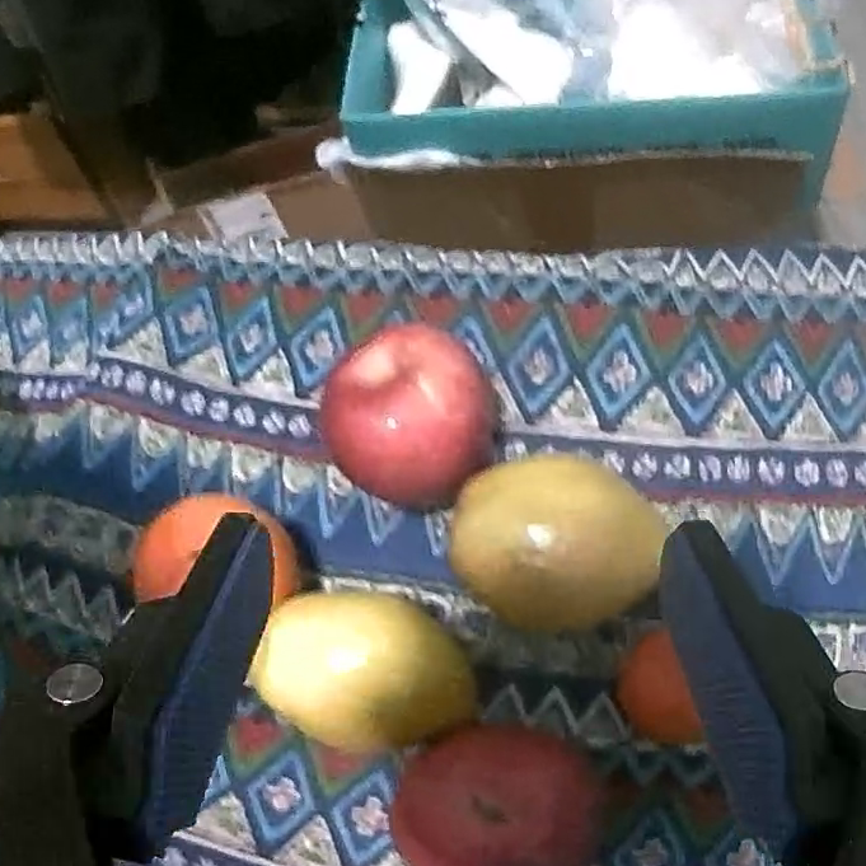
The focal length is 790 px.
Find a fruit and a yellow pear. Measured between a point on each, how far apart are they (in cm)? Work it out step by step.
Fruit: at (411, 407), depth ~ 29.2 cm
Yellow pear: at (361, 672), depth ~ 24.2 cm
Difference across the image ~ 8.6 cm
Depth difference = 29.2 - 24.2 = 5.0 cm
Straight-line distance = sqrt(difference across the image**2 + depth difference**2) = sqrt(8.6**2 + 5.0**2) = 9.9 cm
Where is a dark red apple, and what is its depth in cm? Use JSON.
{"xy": [495, 809], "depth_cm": 21.4}
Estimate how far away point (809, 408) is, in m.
0.33
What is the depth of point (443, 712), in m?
0.25
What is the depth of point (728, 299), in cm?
35.0
